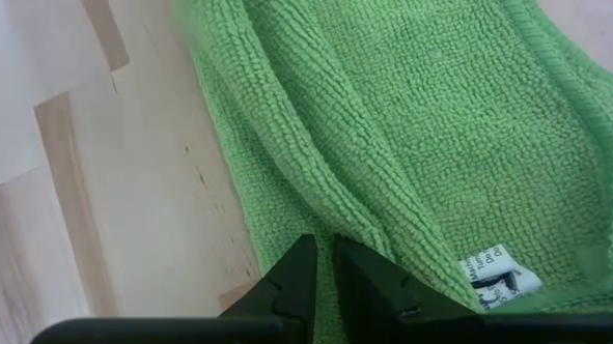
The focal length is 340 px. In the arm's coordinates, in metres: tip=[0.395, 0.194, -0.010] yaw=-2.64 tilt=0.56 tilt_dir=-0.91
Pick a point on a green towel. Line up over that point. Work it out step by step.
Green towel: pixel (317, 222)
Spot straight below the gripper: (325, 245)
Gap right in the picture ≈ -0.002 m
Gap up in the picture ≈ 0.007 m
Picture right, in the arm's axes = (cos(yaw), sin(yaw)) = (cos(-2.64), sin(-2.64)) = (-0.877, -0.481)
Picture up, in the arm's axes = (-sin(yaw), cos(yaw)) = (0.481, -0.877)
Move = gap right * picture right + gap up * picture up = -0.002 * (-0.877, -0.481) + 0.007 * (0.481, -0.877) = (0.005, -0.005) m
Goal = tip + move = (0.395, 0.194) + (0.005, -0.005) = (0.400, 0.189) m
Distance to move = sqrt(0.005^2 + (-0.005)^2) = 0.007 m
Lined up before moving (within 0.02 m)? 0.007 < 0.02, so yes
